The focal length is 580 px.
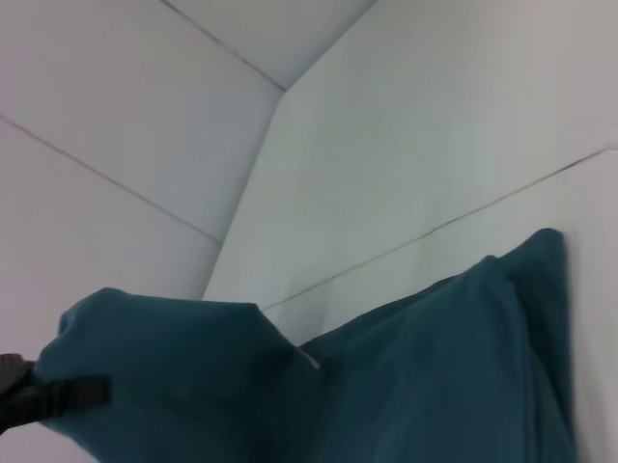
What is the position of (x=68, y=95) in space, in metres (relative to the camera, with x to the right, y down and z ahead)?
(-0.403, -0.226, 0.964)

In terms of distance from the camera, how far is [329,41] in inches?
42.83

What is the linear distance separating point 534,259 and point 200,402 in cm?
25.7

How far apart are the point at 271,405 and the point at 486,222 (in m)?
0.224

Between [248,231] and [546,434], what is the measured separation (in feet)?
2.282

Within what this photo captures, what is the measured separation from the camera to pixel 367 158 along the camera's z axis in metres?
0.707

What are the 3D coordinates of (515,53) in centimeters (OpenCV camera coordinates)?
(18.6, -16.8, 54.8)

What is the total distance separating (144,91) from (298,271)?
20.77 inches

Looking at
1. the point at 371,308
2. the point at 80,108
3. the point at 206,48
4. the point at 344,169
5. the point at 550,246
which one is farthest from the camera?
the point at 206,48

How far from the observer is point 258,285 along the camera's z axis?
800 mm

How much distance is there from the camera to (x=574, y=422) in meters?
0.311

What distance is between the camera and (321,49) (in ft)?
3.626

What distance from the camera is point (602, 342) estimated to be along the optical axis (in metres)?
0.320

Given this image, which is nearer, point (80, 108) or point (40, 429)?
point (40, 429)

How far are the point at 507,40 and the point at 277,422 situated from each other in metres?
0.416

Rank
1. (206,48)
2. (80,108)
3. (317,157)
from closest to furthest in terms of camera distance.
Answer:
(317,157) < (80,108) < (206,48)

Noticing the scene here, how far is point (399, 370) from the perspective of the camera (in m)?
0.431

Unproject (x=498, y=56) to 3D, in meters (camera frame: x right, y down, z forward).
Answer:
(0.178, -0.172, 0.571)

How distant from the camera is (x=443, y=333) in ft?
1.352

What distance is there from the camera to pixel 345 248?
63.6 cm

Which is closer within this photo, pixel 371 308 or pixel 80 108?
pixel 371 308

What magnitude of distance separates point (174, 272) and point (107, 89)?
1.090 feet

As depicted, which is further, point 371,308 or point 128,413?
point 371,308
